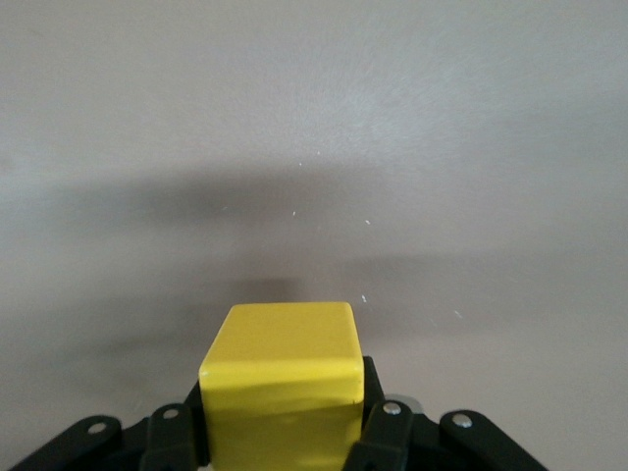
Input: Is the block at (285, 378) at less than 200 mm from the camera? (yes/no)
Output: yes
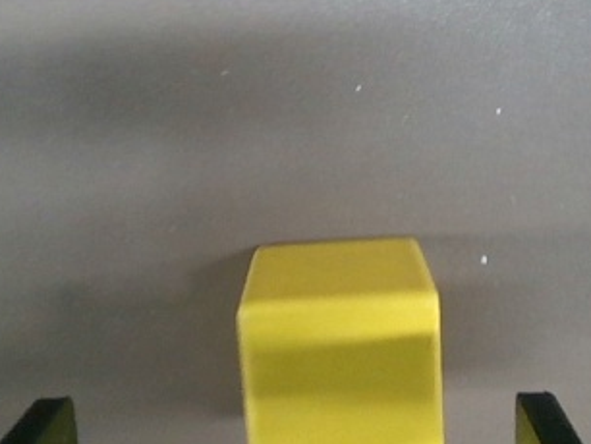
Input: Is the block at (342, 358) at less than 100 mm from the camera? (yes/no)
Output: no
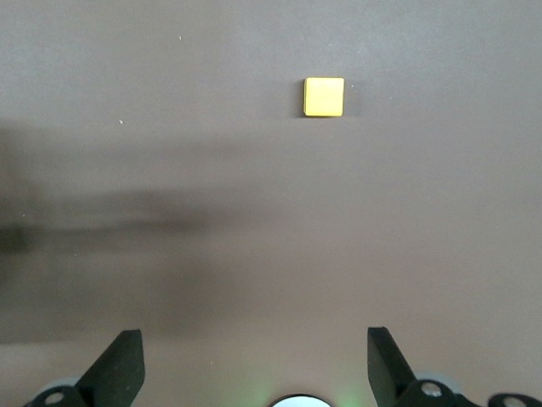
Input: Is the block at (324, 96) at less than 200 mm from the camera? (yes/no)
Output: no
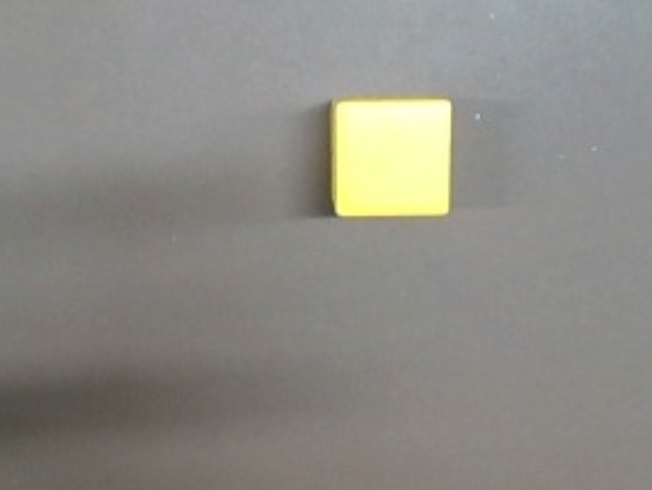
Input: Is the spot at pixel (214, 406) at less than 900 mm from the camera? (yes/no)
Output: yes
